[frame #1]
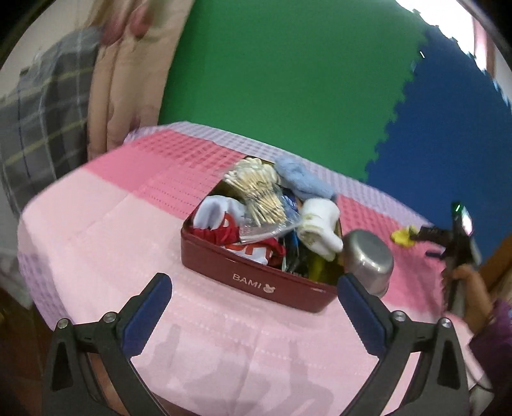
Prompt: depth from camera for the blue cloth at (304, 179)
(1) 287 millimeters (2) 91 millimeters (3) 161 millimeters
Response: 1

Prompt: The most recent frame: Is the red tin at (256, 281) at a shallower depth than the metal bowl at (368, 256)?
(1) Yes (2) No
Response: 1

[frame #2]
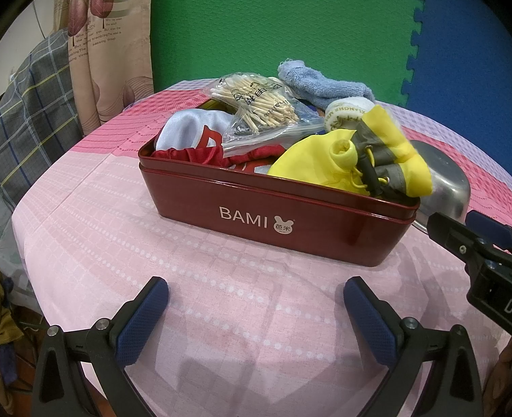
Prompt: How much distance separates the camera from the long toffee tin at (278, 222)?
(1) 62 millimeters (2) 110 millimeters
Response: 2

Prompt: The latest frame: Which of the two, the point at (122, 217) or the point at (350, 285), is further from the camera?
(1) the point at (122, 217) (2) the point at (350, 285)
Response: 1

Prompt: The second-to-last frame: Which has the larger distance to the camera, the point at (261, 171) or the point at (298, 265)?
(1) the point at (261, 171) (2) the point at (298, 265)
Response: 1

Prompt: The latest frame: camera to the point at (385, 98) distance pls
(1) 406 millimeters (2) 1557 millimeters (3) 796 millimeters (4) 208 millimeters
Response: 1

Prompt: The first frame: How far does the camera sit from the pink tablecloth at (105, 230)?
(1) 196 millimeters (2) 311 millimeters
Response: 1

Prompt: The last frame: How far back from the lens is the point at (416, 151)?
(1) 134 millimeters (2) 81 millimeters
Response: 2

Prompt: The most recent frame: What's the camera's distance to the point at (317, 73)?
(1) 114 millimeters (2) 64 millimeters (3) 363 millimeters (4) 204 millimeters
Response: 4

